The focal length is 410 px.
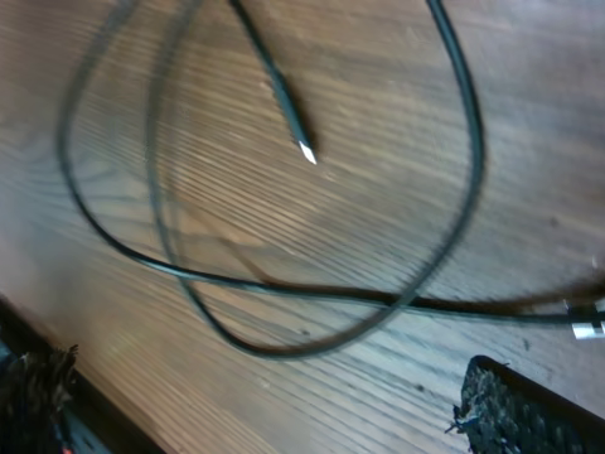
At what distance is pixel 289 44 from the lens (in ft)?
0.539

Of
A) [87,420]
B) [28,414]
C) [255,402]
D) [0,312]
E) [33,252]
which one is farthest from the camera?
[0,312]

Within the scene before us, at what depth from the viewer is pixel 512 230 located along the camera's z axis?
14.3 centimetres

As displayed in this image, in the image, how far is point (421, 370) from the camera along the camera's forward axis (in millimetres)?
174

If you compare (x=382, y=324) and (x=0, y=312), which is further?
(x=0, y=312)

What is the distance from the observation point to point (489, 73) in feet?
0.439

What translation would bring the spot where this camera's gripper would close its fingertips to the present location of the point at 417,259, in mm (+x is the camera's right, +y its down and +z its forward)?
(53, -22, 67)

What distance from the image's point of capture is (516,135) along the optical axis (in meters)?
0.135

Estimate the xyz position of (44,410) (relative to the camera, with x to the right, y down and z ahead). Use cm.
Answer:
(-5.5, 3.9, 8.2)

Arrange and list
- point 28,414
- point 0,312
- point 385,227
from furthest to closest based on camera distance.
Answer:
point 0,312
point 385,227
point 28,414

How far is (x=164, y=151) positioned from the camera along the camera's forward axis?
216mm

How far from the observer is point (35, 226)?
0.314m

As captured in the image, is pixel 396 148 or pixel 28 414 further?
pixel 396 148

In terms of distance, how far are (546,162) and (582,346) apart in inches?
2.45

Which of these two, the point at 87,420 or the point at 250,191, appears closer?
the point at 250,191

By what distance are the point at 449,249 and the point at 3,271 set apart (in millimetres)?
412

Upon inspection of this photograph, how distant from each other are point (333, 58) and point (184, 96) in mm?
82

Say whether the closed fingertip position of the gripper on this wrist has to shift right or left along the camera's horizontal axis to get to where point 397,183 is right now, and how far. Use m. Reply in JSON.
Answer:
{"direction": "right", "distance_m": 0.044}

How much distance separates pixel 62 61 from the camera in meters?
0.241

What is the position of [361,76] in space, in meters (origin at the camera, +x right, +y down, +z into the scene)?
(0.021, -0.056, 0.154)

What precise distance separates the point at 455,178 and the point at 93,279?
10.12 inches

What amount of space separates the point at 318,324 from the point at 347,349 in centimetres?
1.7

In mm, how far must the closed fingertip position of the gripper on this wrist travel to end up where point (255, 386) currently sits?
146

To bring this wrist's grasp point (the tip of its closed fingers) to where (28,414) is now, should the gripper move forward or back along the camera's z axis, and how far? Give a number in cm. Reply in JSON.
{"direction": "back", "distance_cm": 1.9}

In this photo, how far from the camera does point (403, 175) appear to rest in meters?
0.156

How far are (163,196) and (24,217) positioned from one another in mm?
181

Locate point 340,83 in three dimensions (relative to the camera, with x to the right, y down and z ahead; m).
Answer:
(0.014, -0.055, 0.158)
